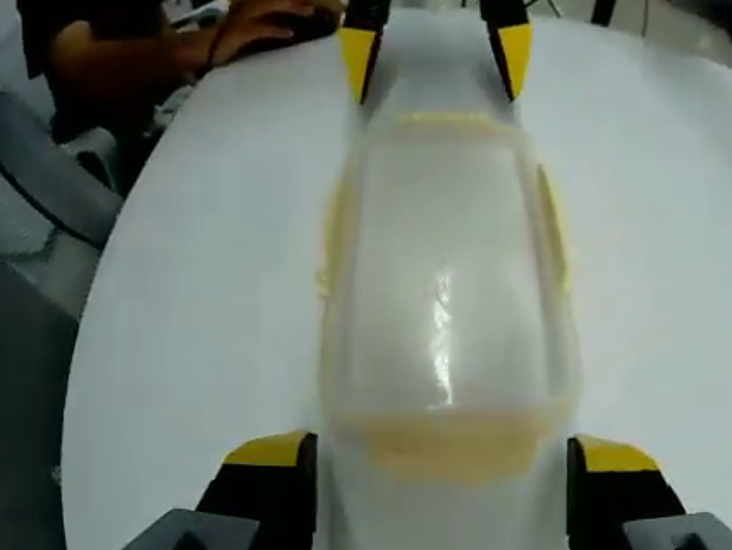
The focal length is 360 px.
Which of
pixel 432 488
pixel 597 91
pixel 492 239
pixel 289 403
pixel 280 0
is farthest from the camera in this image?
pixel 280 0

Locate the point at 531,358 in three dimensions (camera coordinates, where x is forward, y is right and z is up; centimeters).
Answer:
(14.2, 7.0, -3.6)

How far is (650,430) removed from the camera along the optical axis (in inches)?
4.49

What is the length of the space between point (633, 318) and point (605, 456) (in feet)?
0.319

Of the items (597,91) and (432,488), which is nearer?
(432,488)

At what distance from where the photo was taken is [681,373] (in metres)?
0.121

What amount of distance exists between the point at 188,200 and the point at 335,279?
0.132m

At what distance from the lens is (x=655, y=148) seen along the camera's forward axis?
189 millimetres

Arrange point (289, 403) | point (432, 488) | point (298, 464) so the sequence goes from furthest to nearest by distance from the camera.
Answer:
1. point (289, 403)
2. point (432, 488)
3. point (298, 464)

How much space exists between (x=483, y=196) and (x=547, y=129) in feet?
0.264

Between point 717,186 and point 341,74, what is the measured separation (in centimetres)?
31.1

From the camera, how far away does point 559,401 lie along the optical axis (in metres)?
0.130

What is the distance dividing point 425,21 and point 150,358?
1.246ft

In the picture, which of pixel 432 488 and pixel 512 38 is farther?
pixel 512 38

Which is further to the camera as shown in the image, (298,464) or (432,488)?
(432,488)

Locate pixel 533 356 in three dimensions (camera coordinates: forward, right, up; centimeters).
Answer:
(14.2, 7.1, -3.6)

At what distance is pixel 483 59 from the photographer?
25.9 centimetres

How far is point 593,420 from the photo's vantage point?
0.124 metres

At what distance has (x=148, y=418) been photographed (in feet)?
0.523

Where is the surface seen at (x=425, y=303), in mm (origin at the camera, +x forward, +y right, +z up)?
(163, 27, -13)

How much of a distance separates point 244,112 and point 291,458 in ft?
0.866

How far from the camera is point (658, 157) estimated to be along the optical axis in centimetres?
18.5

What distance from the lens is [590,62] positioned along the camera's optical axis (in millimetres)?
249
